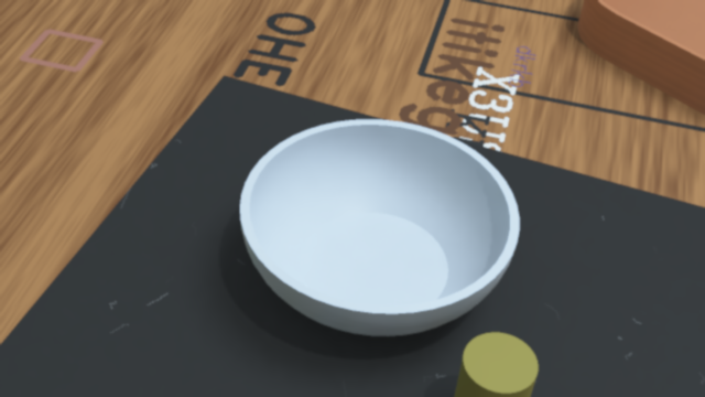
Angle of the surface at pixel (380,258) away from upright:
90°
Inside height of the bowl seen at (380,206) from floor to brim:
0.03 m
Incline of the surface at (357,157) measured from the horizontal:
63°
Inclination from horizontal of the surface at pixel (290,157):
81°
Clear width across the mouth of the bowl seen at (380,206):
0.09 m
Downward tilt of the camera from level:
43°
